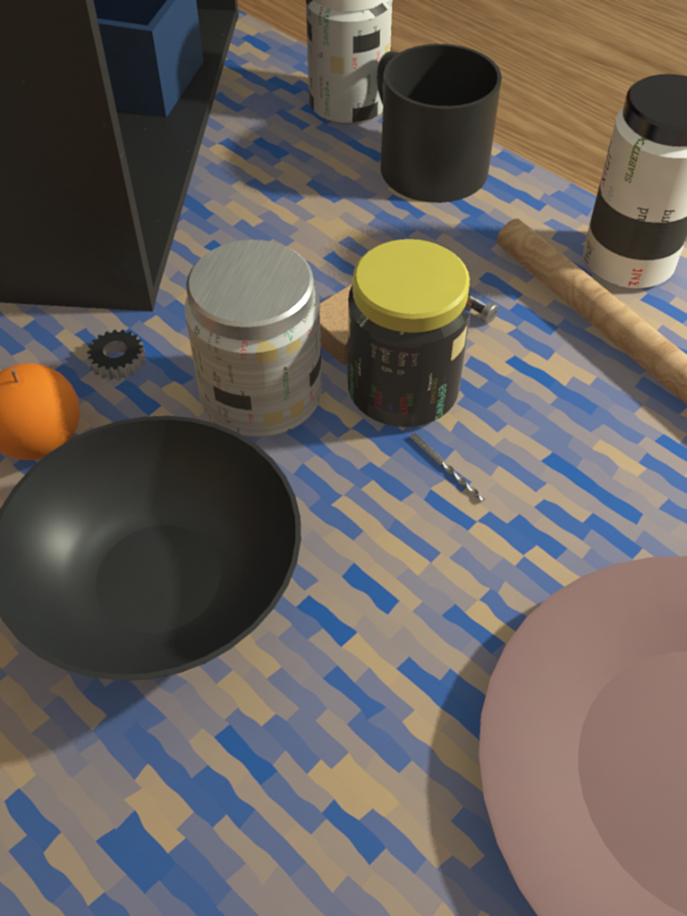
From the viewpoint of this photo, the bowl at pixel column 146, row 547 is 577 mm away.
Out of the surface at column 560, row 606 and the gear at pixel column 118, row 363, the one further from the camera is the gear at pixel column 118, row 363.
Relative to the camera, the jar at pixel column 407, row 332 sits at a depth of 569 mm.
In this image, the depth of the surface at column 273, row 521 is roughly 559 mm.
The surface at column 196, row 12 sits 849 mm from the camera.
